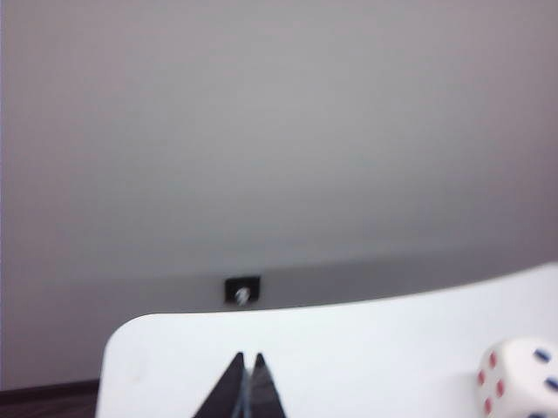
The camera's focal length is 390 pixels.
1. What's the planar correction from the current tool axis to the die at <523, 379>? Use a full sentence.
For the TCP to aim directly at the die at <523, 379>, the required in-plane correction is 22.8 cm to the right and 23.8 cm down.
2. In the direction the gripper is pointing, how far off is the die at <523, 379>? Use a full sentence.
The remaining forward travel before the fingers are even with the die at <523, 379> is 18.4 cm.
